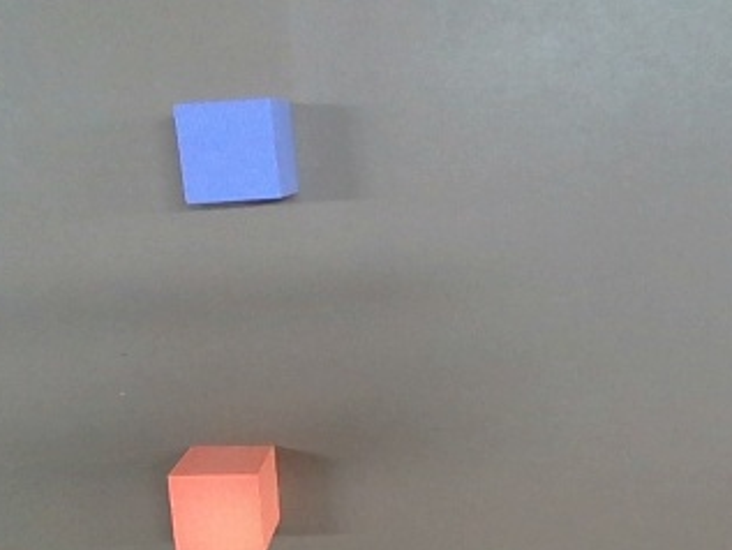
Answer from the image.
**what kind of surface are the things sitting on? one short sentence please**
they're on a plain, flat grey surface.

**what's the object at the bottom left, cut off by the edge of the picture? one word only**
block

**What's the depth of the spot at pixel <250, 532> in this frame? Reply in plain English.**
608 mm from the camera.

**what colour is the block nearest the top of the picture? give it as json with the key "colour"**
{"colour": "blue"}

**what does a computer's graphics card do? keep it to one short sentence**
it processes and renders the images shown on the screen.

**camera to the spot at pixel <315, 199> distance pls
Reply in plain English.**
Somewhere near 623 mm.

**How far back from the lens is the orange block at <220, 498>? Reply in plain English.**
I'd say 606 mm.

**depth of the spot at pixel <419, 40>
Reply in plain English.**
Roughly 598 mm.

